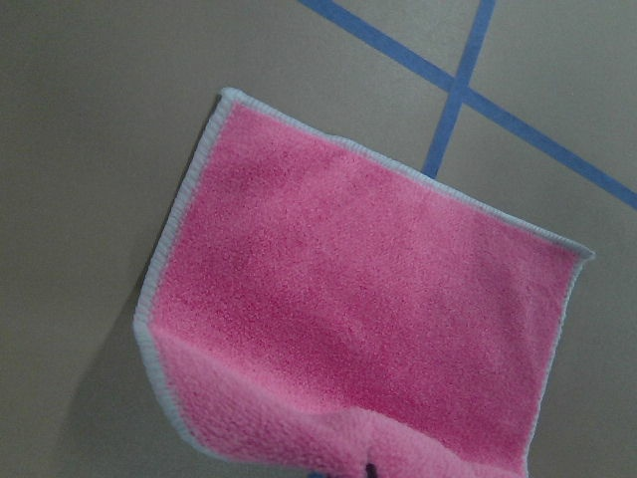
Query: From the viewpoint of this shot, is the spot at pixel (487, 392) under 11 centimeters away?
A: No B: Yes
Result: A
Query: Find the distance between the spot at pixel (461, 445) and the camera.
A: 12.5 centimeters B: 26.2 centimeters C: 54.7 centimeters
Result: B
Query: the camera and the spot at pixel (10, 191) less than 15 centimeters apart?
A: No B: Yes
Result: A
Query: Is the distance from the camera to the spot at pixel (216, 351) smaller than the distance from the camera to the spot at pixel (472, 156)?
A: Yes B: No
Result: A
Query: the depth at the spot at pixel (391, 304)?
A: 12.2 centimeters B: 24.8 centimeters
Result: B
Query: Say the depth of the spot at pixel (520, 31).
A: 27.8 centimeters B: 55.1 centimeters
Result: A
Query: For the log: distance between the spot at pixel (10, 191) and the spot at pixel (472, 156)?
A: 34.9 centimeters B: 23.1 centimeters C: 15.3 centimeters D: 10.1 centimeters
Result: B
